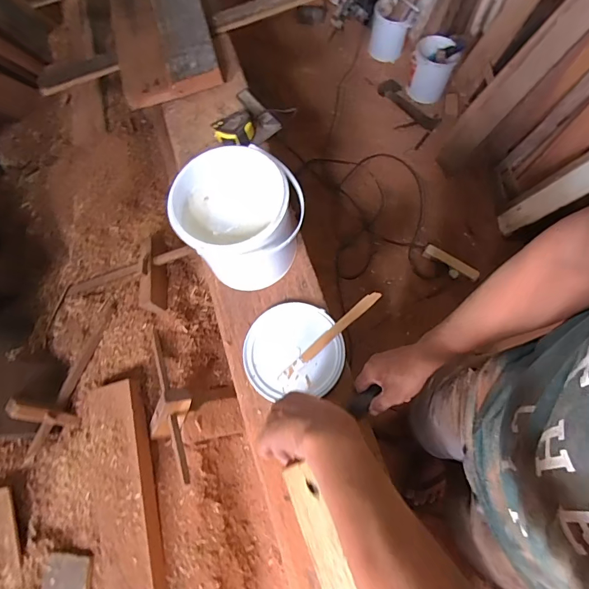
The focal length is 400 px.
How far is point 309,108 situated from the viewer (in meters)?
1.811

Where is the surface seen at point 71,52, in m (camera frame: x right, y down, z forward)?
(-0.708, -0.768, 1.271)

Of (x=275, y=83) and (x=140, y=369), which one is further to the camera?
(x=275, y=83)

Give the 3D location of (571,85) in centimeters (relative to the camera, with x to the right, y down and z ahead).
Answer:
(92.4, -69.7, 133.5)

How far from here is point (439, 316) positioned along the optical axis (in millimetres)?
1433

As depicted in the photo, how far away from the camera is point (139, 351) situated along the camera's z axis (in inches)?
34.16

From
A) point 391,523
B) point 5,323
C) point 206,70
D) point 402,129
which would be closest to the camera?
point 391,523

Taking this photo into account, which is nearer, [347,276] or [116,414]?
[116,414]

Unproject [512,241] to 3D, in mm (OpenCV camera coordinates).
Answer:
(811, -197, 1494)

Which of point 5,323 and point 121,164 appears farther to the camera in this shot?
point 121,164

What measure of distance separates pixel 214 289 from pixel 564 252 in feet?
1.860

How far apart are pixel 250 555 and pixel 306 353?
0.426 m

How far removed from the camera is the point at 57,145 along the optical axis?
1.155 metres

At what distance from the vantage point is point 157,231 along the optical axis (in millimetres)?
1001

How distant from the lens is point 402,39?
1.861 metres

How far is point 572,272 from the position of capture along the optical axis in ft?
1.363

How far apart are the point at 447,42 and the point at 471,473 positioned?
175.6cm

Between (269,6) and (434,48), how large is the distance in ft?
3.376

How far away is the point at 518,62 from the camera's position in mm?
1367

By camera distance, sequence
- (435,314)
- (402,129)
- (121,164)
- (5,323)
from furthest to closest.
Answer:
(402,129)
(435,314)
(121,164)
(5,323)

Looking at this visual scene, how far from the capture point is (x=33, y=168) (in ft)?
3.880

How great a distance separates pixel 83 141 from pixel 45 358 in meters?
0.639

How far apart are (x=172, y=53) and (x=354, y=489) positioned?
3.074ft
